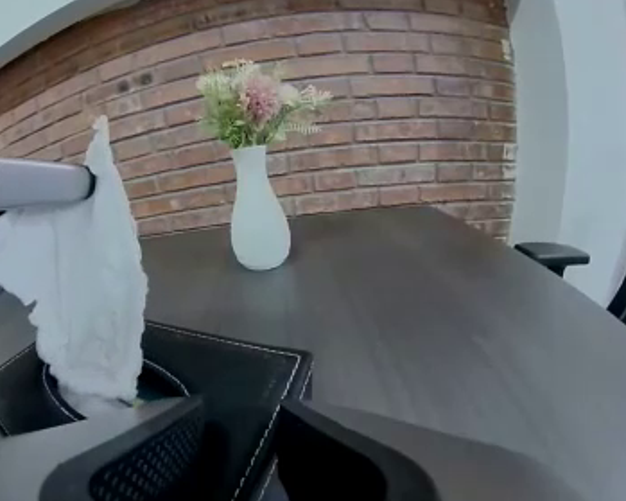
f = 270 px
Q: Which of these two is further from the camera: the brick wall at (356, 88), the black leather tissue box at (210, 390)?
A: Between the black leather tissue box at (210, 390) and the brick wall at (356, 88), the one that lies farther from the camera is the brick wall.
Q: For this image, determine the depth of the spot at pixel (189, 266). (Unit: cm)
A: In camera coordinates, the spot at pixel (189, 266) has a depth of 50.0 centimeters.
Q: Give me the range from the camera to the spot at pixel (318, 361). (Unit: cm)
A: As far as I can tell, the spot at pixel (318, 361) is 26.8 centimeters from the camera.
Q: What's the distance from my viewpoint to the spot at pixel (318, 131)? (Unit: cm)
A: From the viewpoint of this photo, the spot at pixel (318, 131) is 69.5 centimeters away.
